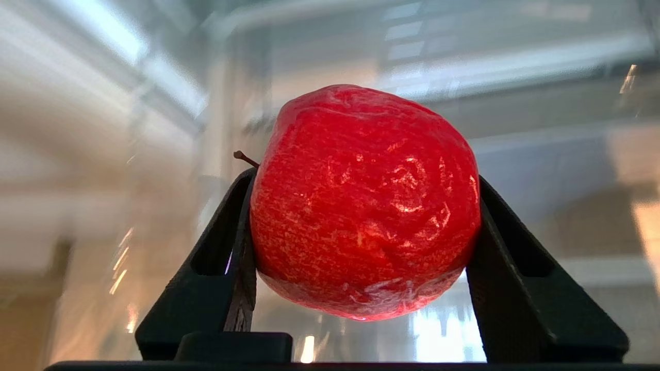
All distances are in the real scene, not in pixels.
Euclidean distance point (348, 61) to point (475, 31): 136 millimetres
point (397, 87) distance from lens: 369 millimetres
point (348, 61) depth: 368 millimetres
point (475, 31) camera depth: 347 millimetres
